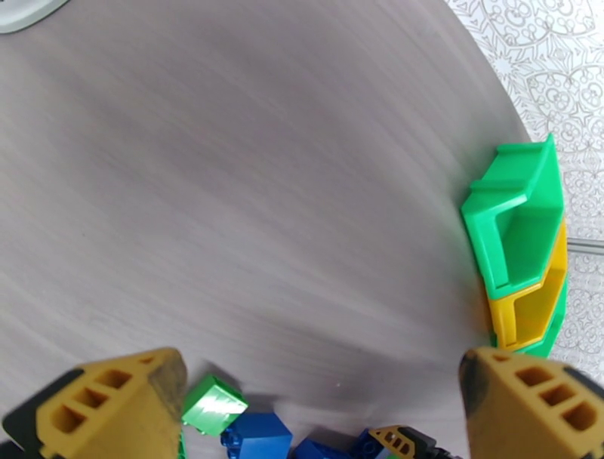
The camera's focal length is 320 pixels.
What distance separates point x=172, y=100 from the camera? 16 centimeters.
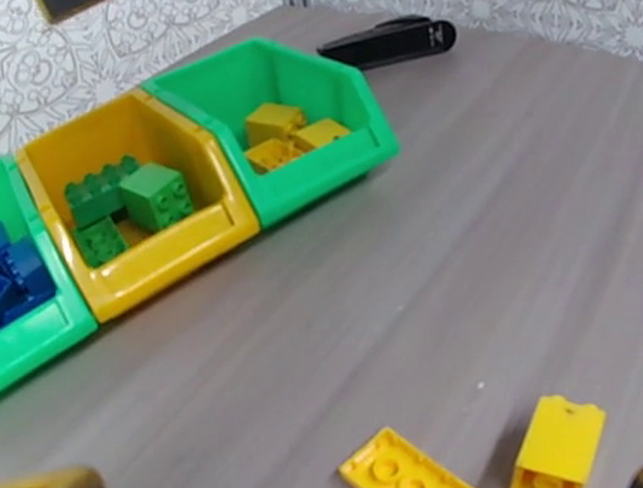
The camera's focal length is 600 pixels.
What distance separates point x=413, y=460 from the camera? 26 centimeters.
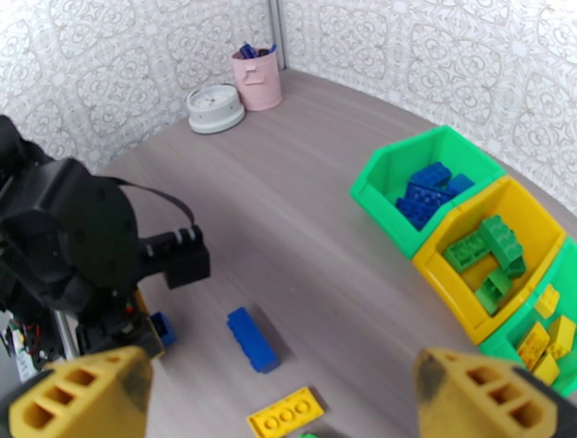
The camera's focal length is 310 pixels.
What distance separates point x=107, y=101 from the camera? 53 centimeters.
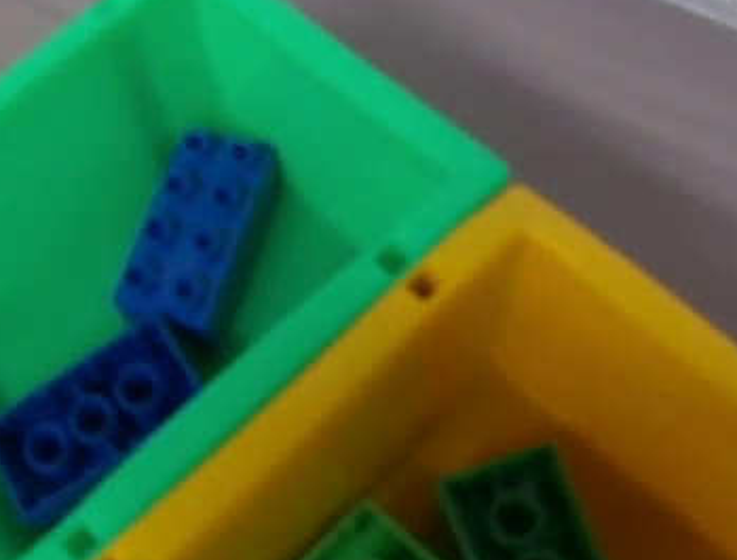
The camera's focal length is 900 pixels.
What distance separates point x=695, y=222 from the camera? 28 centimeters.
